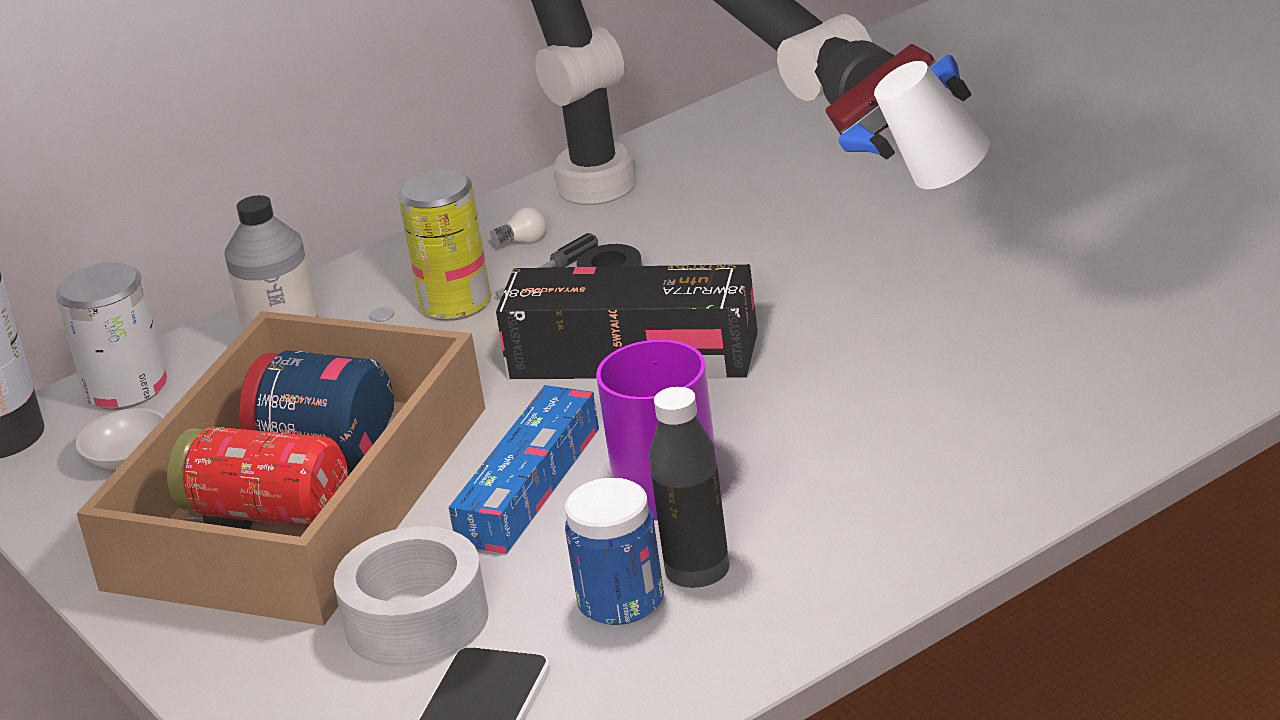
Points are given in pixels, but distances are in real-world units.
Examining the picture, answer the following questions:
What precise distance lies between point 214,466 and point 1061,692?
44.36 inches

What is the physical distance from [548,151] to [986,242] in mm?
766

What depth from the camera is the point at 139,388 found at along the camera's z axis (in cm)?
222.9

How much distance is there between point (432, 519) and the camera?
204.0cm

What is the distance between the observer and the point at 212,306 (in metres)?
2.743

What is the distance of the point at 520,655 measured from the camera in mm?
1866

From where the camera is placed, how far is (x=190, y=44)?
2608 mm

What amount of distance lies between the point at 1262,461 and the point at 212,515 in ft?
4.926

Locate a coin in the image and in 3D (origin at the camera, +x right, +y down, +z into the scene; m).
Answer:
[381,314], at (-0.233, -0.041, 2.318)

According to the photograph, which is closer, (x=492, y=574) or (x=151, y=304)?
(x=492, y=574)

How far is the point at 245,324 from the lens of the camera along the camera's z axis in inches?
89.20

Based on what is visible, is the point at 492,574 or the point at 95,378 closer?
the point at 492,574

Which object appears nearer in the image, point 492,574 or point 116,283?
point 492,574

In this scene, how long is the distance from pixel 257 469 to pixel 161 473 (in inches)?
5.18

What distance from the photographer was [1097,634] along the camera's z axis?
2824 millimetres

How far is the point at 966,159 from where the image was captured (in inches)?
78.84

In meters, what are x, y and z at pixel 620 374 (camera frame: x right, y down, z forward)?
(-0.015, 0.011, 2.014)

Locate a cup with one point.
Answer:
(929, 126)

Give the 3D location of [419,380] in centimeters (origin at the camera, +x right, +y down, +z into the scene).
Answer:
(-18.6, 1.7, 216.6)
